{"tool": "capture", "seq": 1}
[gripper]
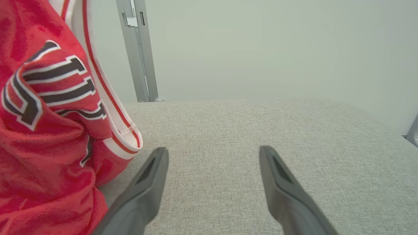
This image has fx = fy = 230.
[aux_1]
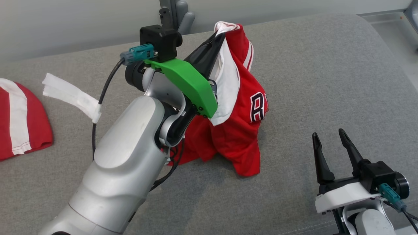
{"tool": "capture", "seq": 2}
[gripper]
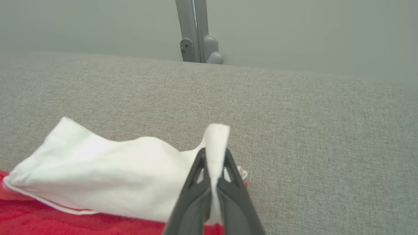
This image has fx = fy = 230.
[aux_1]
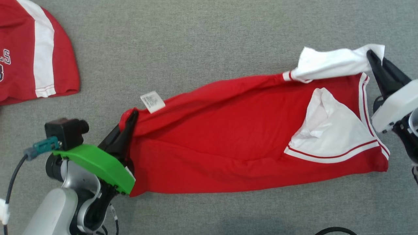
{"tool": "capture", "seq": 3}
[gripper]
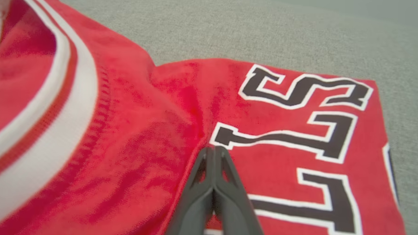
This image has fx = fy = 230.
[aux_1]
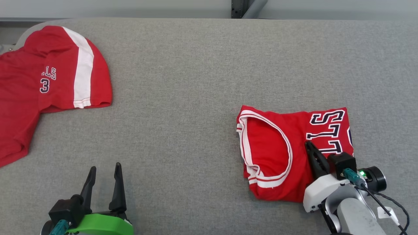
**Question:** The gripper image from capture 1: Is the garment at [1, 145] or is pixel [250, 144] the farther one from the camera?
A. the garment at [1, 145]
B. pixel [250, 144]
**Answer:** B.

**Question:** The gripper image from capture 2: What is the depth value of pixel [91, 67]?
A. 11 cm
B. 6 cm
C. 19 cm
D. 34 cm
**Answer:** D.

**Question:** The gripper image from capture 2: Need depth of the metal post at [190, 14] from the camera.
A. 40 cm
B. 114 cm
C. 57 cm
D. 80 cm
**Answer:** C.

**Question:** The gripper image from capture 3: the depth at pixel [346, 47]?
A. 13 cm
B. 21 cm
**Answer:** B.

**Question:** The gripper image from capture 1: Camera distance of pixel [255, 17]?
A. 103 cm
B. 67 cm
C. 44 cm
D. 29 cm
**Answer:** B.

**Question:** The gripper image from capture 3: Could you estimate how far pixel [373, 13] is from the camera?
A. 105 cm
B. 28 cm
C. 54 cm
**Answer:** C.

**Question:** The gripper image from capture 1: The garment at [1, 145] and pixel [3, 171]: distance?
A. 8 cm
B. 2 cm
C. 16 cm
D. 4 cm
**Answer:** B.

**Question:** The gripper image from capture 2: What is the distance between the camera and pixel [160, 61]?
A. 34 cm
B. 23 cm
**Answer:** A.

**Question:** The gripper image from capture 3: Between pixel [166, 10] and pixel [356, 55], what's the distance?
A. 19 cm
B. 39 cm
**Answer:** A.

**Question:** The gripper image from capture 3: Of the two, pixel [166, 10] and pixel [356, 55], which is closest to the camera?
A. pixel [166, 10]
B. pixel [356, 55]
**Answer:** B.

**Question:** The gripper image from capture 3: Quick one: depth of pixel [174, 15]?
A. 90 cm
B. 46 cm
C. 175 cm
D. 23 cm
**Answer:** D.

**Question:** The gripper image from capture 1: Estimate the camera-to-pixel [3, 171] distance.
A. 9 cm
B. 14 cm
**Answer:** B.

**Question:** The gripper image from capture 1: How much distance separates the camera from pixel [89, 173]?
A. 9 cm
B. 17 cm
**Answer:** B.

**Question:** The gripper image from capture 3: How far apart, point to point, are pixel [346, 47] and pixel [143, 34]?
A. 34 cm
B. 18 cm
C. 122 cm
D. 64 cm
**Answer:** B.

